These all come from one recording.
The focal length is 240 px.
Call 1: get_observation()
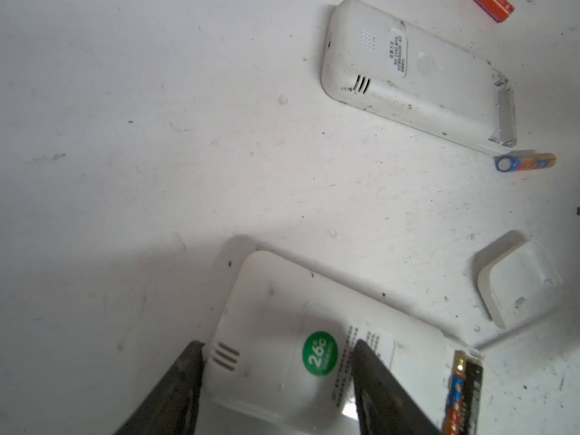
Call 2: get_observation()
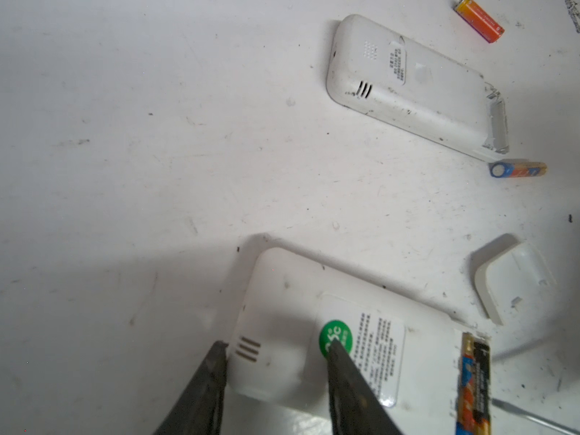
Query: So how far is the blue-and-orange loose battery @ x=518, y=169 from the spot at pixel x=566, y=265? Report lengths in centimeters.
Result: 7.2 cm
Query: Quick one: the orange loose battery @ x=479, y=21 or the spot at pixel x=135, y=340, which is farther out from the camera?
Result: the orange loose battery @ x=479, y=21
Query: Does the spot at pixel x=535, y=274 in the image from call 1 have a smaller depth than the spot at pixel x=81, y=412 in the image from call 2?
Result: no
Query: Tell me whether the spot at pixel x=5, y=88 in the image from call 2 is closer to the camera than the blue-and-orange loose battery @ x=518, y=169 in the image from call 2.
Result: yes
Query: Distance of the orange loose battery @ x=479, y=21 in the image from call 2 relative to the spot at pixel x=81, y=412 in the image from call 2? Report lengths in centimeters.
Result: 33.3 cm
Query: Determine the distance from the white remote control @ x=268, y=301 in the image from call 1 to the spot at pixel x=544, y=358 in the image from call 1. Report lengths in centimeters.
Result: 17.2 cm
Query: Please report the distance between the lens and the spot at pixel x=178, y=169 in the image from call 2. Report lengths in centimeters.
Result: 11.0 cm
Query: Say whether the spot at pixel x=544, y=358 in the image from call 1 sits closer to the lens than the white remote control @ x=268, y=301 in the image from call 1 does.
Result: no
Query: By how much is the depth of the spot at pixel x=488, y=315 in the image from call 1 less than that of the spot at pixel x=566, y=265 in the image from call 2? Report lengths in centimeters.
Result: 3.6 cm
